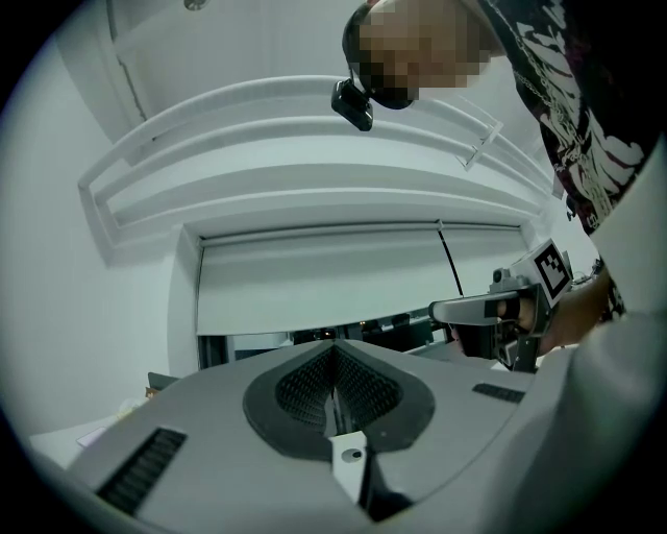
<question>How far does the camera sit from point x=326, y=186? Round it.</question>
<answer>Approximately 90 centimetres.</answer>
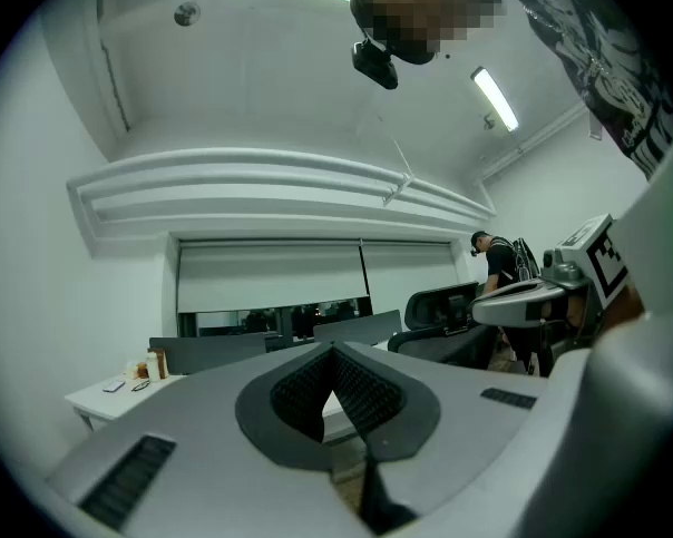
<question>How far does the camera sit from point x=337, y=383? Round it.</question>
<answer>Approximately 10 centimetres.</answer>
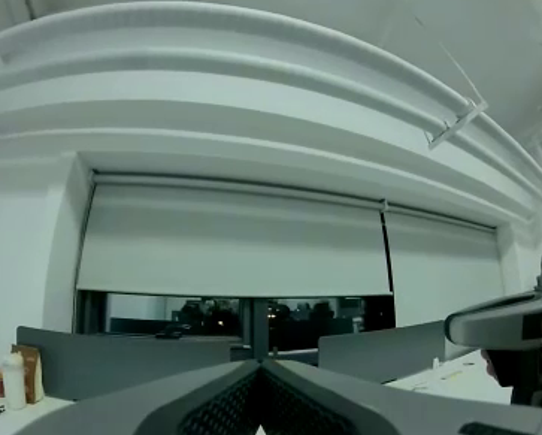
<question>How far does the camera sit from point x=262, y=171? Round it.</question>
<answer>Approximately 114 centimetres.</answer>
